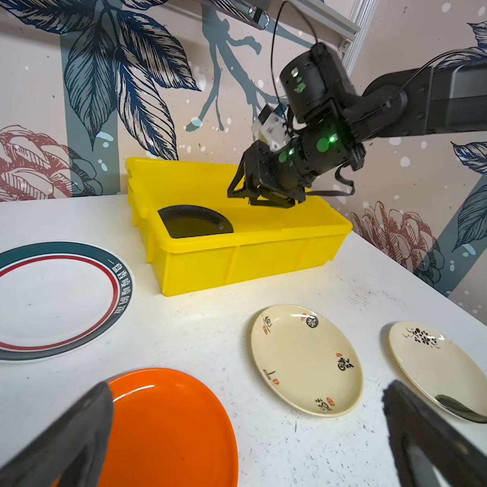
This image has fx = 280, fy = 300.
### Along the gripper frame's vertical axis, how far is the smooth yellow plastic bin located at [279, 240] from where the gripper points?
Down: 0.111 m.

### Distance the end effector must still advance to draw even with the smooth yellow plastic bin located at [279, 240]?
0.323 m.

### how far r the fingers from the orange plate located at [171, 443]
0.210 m.

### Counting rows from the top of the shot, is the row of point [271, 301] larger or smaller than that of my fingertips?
Smaller.

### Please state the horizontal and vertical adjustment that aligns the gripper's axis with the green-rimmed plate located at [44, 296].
Left: 0.239 m, down: 0.119 m.

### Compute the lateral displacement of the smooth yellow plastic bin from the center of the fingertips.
Right: 0.057 m.

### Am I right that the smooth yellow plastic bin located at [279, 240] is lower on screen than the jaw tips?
No.

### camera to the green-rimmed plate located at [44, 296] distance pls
0.329 m.

